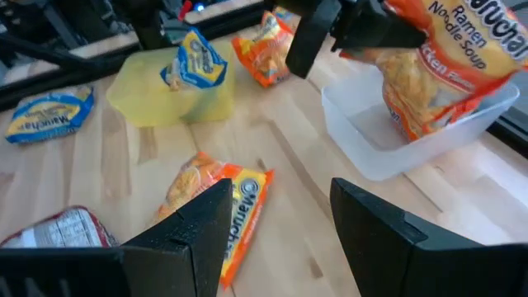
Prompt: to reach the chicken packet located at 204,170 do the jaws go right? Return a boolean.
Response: false

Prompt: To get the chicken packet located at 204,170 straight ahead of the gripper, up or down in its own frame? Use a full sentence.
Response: In gripper coordinates, pointing straight at the chicken packet located at 204,170 requires the gripper to move down.

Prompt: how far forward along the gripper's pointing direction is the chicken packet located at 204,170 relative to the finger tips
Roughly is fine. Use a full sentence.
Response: In the gripper's forward direction, the gap from the tips to the chicken packet located at 204,170 measures 19 cm.

